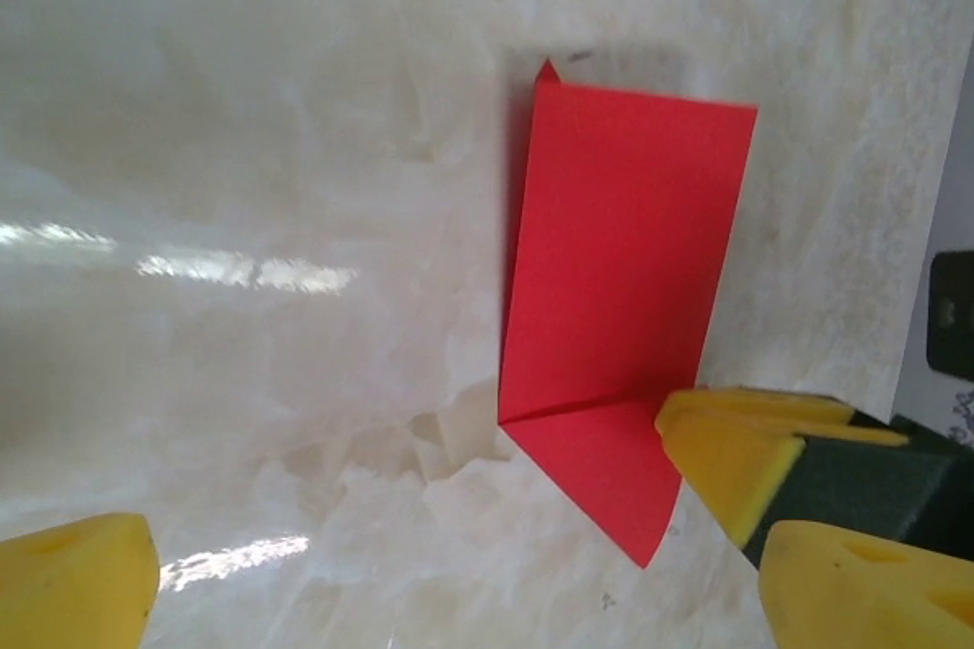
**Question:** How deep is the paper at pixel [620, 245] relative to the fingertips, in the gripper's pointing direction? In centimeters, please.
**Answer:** About 11.8 cm.

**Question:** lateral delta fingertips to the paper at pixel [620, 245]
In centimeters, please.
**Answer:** It's 4.9 cm to the right.

